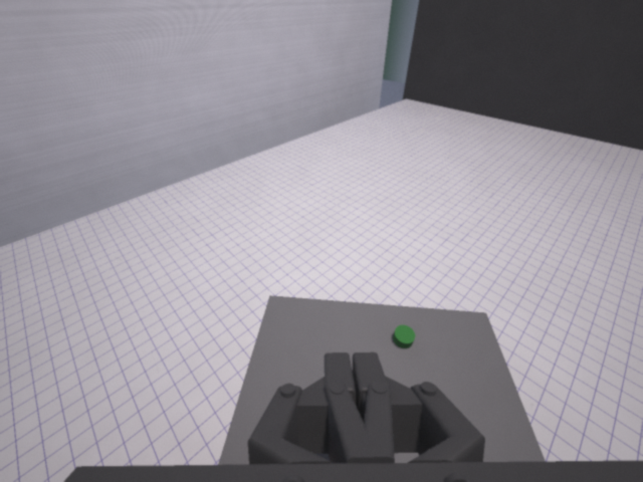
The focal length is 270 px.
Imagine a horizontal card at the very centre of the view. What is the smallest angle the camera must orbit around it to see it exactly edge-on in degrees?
Approximately 42 deg.

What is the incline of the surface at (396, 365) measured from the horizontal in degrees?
Approximately 0 deg.

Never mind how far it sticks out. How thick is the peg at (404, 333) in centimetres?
Approximately 1.4 cm.

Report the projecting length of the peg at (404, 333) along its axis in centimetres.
Approximately 0.8 cm.

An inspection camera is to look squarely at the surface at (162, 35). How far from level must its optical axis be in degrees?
Approximately 0 deg.

